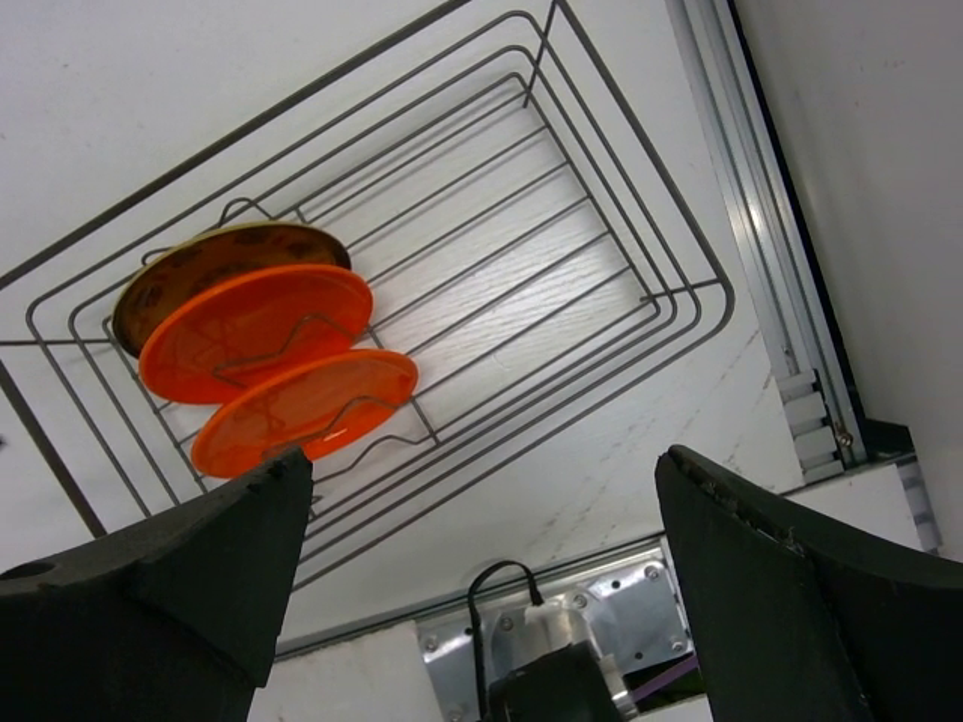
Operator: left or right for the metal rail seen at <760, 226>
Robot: right
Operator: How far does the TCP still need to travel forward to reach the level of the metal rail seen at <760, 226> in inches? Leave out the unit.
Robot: 12.3
